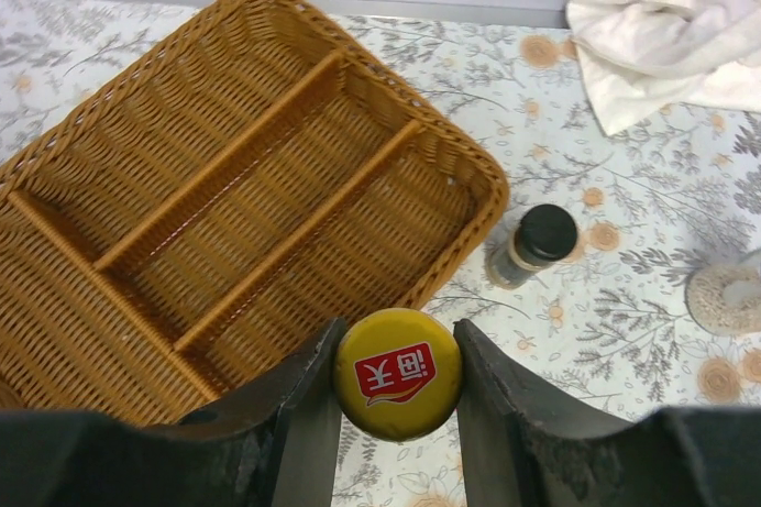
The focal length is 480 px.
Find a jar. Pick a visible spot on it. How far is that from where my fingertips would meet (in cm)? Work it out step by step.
Where the fingertips would meet: pixel (399, 328), depth ≈ 14.9 cm
Jar: pixel (541, 242), depth ≈ 32.1 cm
Forward = object depth − fingertip depth = 32.1 − 14.9 = 17.2 cm
Right of the fingertips ≈ 9.5 cm
Down from the fingertips ≈ -3.6 cm
Total distance = √(forward² + right² + down²) = √(17.2² + 9.5² + (-3.6)²) = 20.0 cm
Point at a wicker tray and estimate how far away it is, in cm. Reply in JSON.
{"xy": [255, 197], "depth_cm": 41.2}
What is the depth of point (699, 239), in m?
0.448
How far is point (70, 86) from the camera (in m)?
0.430
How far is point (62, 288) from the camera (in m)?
0.381
